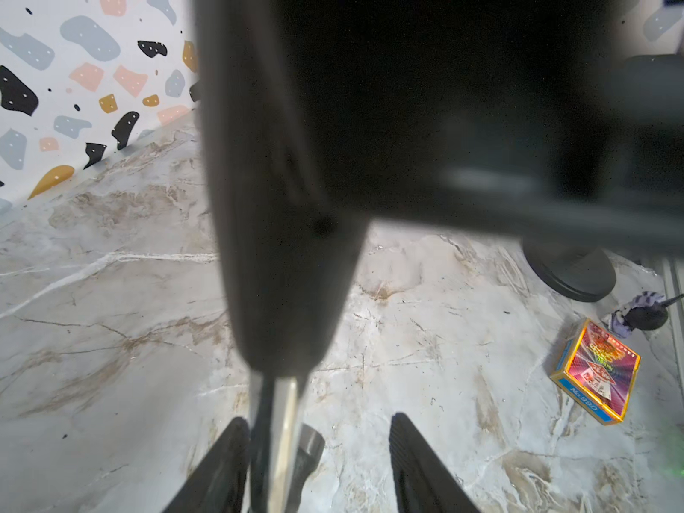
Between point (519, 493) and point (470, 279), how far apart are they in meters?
0.202

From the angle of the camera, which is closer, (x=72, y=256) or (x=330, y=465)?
(x=330, y=465)

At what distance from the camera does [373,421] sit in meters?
0.257

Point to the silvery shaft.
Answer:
(284,422)

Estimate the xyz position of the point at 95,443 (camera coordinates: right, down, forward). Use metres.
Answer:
(-0.190, 0.135, 0.201)

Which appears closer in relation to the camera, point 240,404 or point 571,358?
point 240,404

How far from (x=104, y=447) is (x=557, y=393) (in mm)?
419

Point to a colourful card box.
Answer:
(595, 370)

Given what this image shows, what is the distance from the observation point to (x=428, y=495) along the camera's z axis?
0.063 meters

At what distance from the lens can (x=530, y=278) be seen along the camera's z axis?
0.398 meters

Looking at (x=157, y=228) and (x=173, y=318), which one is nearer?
(x=173, y=318)

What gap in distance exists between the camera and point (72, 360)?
0.747 feet

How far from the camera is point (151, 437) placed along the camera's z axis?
0.212 m

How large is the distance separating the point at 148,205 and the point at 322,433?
1.016 ft

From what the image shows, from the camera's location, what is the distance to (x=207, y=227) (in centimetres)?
33.3

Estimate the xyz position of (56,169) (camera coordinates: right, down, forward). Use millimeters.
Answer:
(-362, -104, 338)

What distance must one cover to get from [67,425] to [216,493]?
245 millimetres

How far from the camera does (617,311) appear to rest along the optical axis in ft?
1.247

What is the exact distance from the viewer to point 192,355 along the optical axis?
0.825 feet
